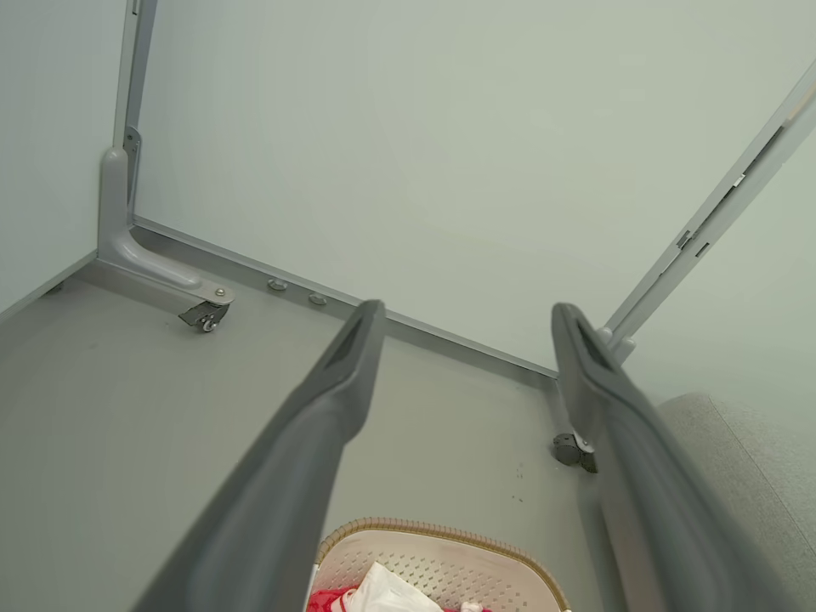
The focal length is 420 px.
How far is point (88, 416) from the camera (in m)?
0.518
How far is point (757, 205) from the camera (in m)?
0.774
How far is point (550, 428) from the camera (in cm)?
92.0
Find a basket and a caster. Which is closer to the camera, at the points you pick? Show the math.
Basket: at (465, 568), depth ≈ 48.5 cm
Caster: at (204, 315), depth ≈ 67.2 cm
Comparison: 48.5 < 67.2
Closer: basket
